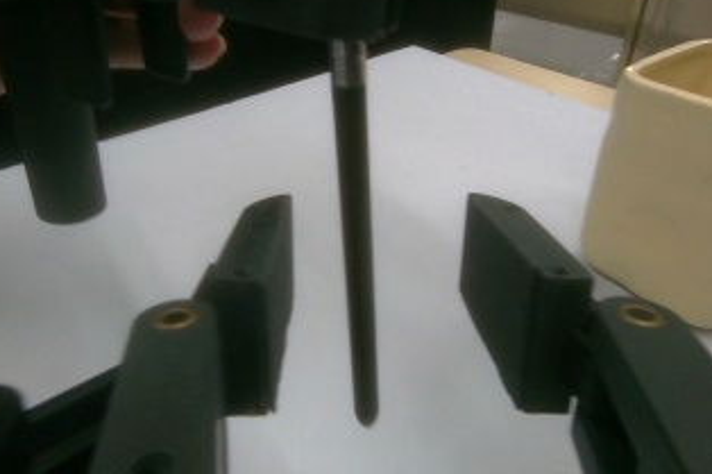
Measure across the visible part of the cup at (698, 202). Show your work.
Real size ~ 13.6 cm
Edges: (698, 41), (698, 325)
Apparent size = 325 - 41 = 284 px
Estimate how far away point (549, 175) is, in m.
0.351
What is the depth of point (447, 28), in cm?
115.6
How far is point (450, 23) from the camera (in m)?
1.157
